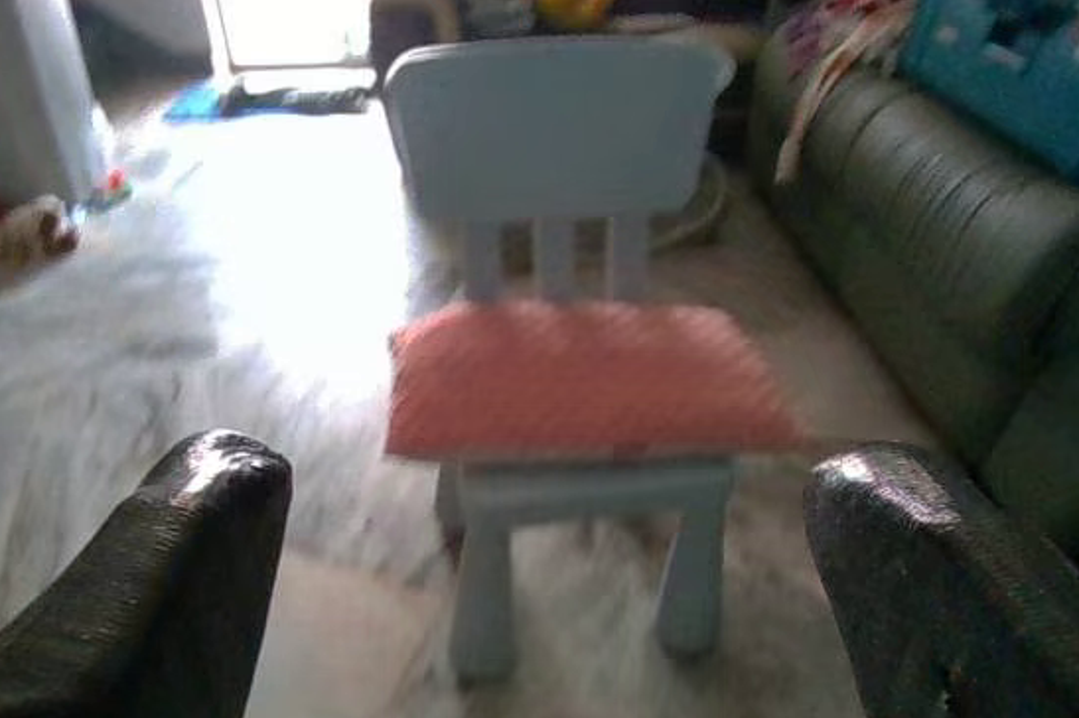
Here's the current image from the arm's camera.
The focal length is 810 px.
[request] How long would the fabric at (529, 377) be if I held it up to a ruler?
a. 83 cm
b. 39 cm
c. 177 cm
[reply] b
